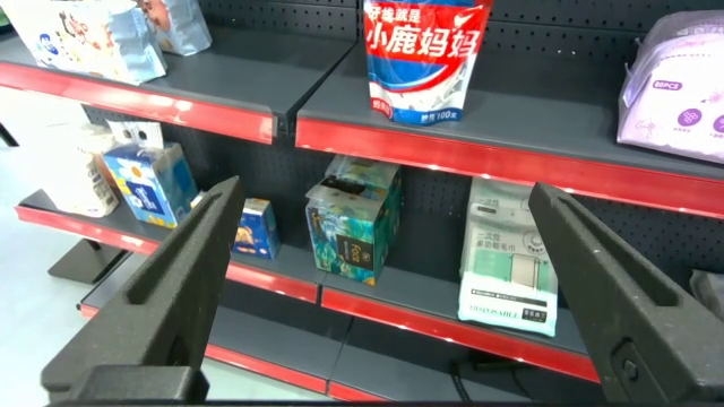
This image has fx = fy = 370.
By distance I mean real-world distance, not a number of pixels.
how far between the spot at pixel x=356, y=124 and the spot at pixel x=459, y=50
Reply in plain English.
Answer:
0.146 metres or so.
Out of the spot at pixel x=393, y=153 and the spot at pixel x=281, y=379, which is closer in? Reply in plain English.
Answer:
I'd say the spot at pixel x=393, y=153.
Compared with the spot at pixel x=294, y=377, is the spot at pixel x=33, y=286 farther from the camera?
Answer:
Yes.
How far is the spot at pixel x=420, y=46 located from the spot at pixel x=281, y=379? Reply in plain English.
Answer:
Approximately 0.861 metres.
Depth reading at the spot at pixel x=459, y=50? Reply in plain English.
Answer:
About 0.410 metres.
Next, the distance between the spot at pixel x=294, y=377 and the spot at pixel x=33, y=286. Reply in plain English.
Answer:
About 0.990 metres apart.
